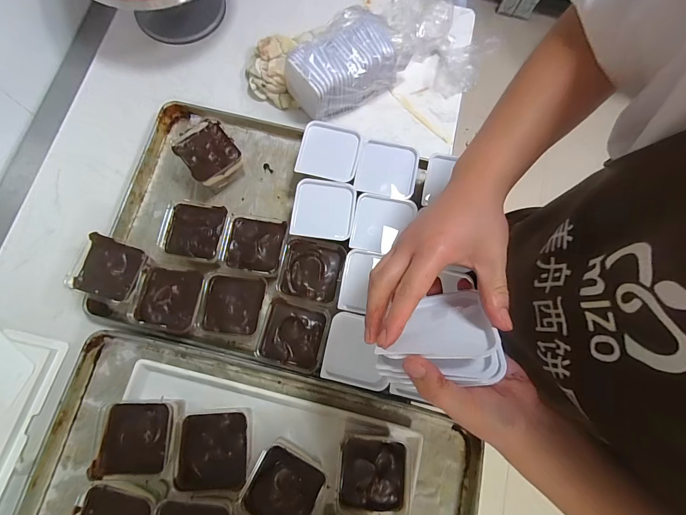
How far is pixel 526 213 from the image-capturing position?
54.8 centimetres

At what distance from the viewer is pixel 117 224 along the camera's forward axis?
0.551 metres

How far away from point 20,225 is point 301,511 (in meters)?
0.625

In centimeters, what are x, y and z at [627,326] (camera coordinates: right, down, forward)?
(20.9, 5.1, 25.6)

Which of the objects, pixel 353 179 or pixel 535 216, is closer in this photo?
pixel 535 216

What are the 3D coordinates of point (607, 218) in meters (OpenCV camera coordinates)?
(0.214, -0.032, 0.282)

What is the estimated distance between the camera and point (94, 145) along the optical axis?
0.591 meters

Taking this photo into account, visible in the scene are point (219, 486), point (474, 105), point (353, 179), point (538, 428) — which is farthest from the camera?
point (474, 105)

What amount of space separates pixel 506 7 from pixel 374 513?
2.248 meters

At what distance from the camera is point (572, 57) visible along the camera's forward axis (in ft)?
0.982

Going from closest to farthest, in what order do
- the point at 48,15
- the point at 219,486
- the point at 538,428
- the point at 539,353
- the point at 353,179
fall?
the point at 538,428 → the point at 539,353 → the point at 219,486 → the point at 353,179 → the point at 48,15

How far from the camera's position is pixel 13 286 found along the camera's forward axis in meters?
0.526

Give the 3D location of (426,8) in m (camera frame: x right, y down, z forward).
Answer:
(0.151, -0.454, 0.620)

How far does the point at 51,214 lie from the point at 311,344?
50.8cm

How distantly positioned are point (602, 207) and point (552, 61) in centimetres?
13.9

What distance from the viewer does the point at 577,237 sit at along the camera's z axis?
0.310 m

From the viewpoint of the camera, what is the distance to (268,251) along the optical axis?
517 millimetres

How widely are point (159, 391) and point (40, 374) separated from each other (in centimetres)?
18.8

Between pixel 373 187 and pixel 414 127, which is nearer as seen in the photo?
pixel 373 187

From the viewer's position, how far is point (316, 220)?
0.522 meters

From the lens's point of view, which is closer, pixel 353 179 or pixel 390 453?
pixel 390 453

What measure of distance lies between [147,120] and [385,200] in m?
0.480

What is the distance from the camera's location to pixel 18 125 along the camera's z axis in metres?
0.609
